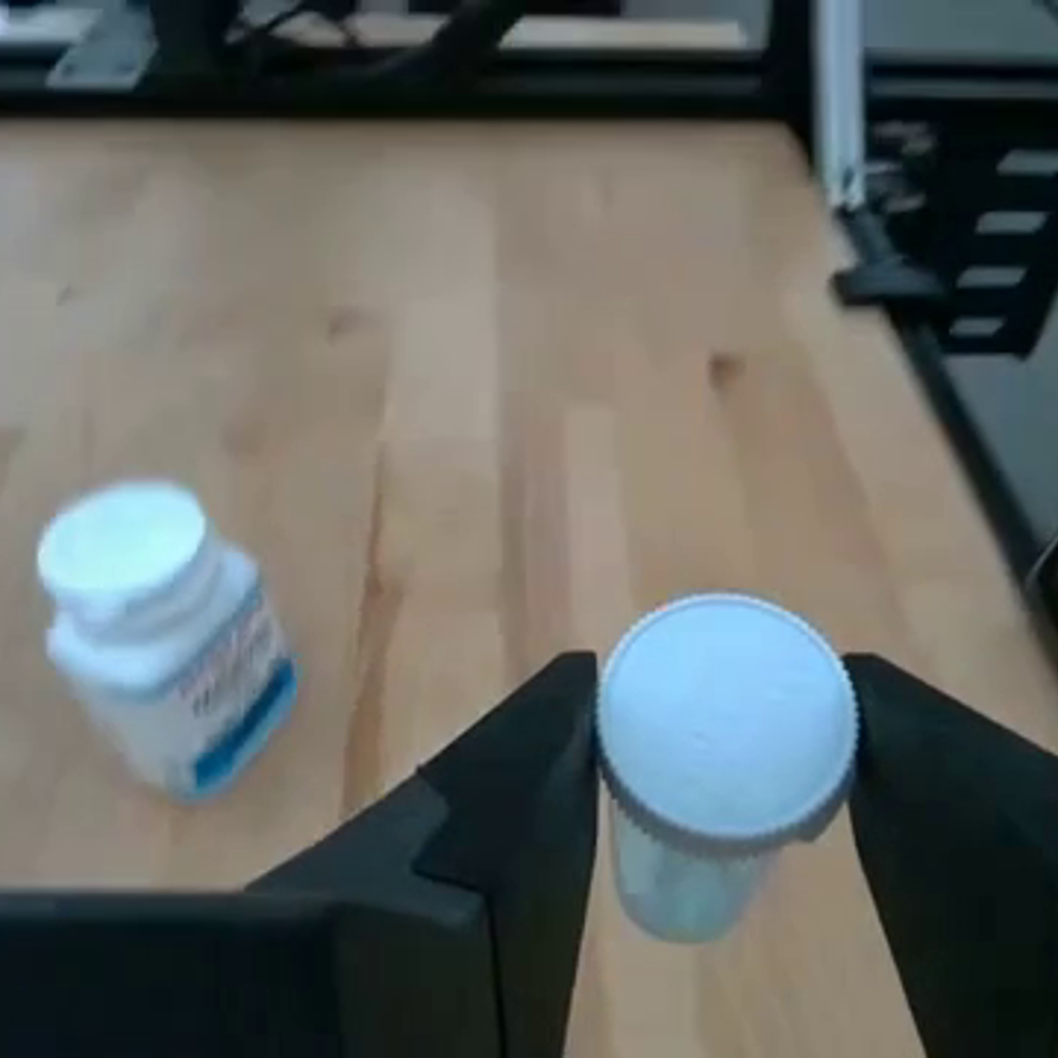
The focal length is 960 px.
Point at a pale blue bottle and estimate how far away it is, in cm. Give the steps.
Pixel: (715, 771)
Edge pixels: (602, 779), (856, 751)
Size in the image = sqrt((856 - 602)**2 + (779 - 751)**2) = 256 px
Physical size ~ 2.4 cm
Distance from the camera = focal length * physical size / size in the image = 960 * 2.4 / 256 = 9.0 cm
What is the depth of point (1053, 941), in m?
0.06
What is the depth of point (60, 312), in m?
0.43
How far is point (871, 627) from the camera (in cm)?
32.6
